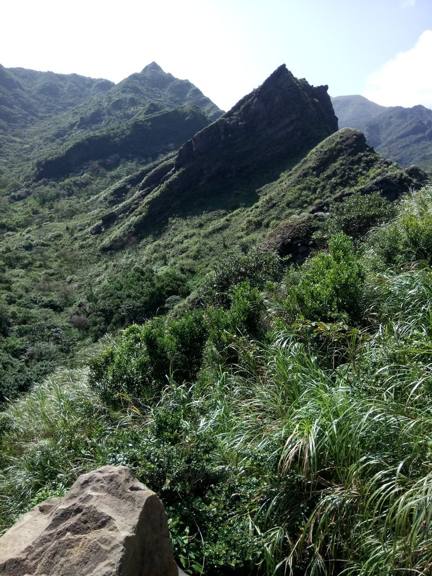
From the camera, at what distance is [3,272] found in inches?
1385

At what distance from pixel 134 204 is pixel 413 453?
4581 cm

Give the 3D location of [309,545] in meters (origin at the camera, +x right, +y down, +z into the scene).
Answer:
(0.58, 1.60, 2.39)

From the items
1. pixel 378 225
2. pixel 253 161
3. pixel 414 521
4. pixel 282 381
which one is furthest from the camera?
pixel 253 161

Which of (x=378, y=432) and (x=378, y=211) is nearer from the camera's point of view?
(x=378, y=432)

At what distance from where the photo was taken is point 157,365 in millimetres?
5305

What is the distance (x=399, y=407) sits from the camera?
2674 millimetres

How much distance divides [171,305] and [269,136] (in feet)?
100

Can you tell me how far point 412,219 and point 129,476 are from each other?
5239 millimetres

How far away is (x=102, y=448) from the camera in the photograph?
336cm

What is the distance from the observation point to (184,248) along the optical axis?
3294 cm

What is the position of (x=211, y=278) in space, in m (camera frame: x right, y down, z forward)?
(-0.13, -0.26, 10.76)

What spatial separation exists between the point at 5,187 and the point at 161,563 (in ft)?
235

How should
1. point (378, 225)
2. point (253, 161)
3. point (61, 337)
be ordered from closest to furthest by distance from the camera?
point (378, 225) → point (61, 337) → point (253, 161)

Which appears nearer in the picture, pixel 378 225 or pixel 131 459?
pixel 131 459

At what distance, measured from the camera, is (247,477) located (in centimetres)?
281

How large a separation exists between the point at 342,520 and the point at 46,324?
28.2 m

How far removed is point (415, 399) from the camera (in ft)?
8.61

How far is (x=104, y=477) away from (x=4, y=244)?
45.2m

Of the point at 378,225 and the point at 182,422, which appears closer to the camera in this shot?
the point at 182,422

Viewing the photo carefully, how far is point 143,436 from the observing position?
3158 mm

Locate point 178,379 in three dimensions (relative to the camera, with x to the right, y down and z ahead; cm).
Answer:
(-52, 127, 530)

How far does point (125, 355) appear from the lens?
5.50 meters
